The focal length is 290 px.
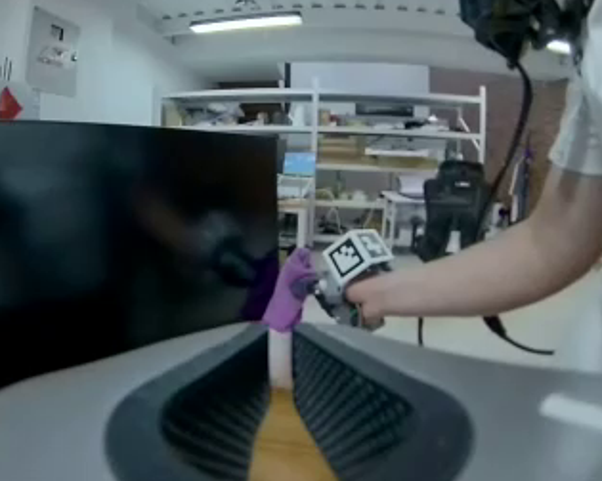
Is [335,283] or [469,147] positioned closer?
[335,283]

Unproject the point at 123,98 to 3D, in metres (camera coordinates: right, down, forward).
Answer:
(-1.712, -1.334, 2.226)

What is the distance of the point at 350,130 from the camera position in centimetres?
270.7

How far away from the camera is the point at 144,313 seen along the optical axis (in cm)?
33.4

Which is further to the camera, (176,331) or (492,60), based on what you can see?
(492,60)

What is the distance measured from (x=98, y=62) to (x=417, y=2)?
123.86 inches

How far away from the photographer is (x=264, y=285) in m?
0.551

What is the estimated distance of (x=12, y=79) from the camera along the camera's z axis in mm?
1010

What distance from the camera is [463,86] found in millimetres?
3571

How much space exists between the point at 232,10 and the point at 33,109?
8.297 ft

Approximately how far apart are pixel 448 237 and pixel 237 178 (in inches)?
76.36

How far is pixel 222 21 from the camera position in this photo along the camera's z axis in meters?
2.067

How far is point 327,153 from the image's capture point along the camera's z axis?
9.484ft

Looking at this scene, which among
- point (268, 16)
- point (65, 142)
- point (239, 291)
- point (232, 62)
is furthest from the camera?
point (232, 62)

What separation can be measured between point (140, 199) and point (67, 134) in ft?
0.365

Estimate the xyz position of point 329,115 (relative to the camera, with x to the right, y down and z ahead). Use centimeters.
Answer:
(32.1, -128.8, 280.8)

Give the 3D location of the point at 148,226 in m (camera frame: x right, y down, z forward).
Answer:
(-0.184, -0.013, 0.320)

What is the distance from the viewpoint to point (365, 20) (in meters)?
2.532

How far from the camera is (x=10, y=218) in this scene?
18.6 centimetres

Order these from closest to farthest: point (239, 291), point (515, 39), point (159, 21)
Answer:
point (515, 39)
point (239, 291)
point (159, 21)

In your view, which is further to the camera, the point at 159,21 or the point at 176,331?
the point at 159,21

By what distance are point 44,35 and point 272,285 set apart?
2141 millimetres

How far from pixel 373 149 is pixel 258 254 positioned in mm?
2567
